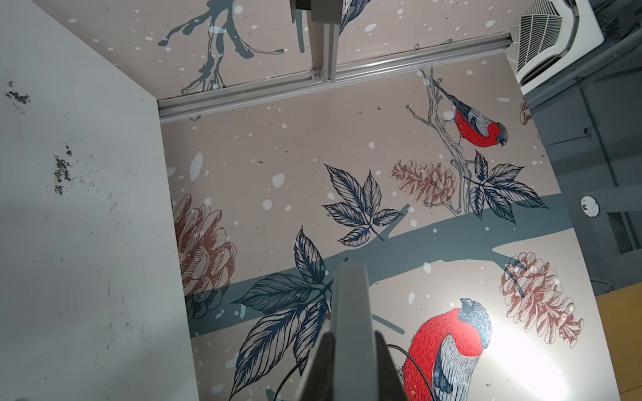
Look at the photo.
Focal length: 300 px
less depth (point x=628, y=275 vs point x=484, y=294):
Point x=484, y=294
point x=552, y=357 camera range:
70.4 cm
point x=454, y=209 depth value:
73.0 cm
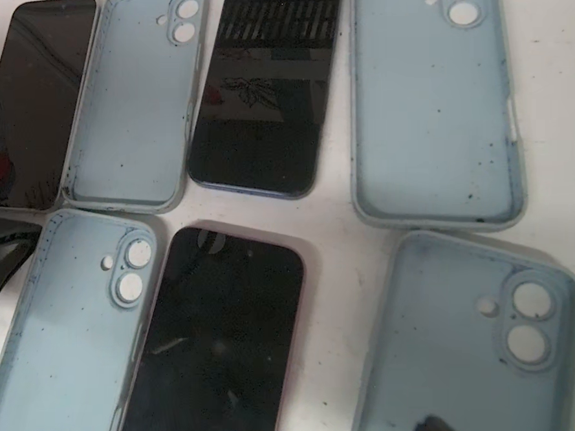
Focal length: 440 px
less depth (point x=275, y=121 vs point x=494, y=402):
Point x=494, y=402
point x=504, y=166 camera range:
23.6 cm
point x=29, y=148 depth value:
24.9 cm
